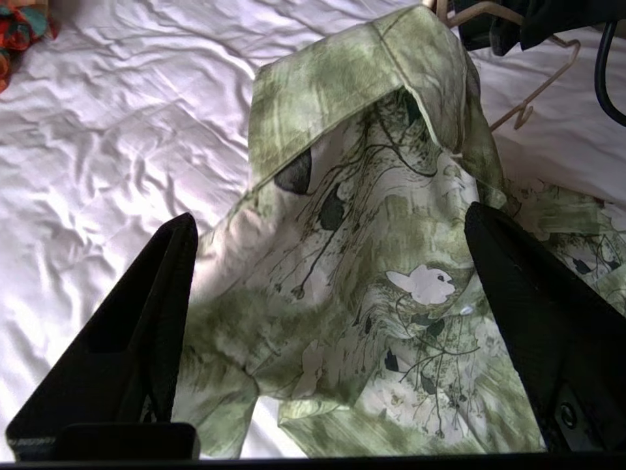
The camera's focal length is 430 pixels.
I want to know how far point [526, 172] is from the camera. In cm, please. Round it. 58 centimeters
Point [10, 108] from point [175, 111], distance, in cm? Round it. 30 centimeters
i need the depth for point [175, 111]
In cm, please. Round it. 66 centimeters
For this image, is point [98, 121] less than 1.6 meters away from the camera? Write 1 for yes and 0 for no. 1
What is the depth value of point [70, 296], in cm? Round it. 52 centimeters
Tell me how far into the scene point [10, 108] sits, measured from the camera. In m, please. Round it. 0.69 meters
